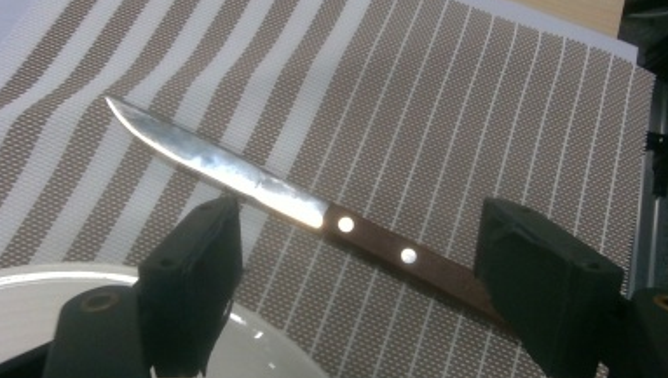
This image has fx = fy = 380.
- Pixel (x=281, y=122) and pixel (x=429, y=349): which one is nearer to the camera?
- Pixel (x=429, y=349).
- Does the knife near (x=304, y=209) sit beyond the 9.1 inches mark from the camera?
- No.
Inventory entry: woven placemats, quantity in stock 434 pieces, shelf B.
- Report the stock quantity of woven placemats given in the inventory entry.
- The entry lists 434 pieces in stock.
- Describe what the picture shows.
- A knife with a brown wooden handle lies on a striped woven placemat, with part of a white plate at the lower left and dark gripper fingers in the foreground.
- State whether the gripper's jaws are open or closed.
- Open
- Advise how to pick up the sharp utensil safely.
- Grip it by the handle, away from the blade.
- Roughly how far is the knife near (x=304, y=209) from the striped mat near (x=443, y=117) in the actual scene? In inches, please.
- Approx. 3.3 inches.
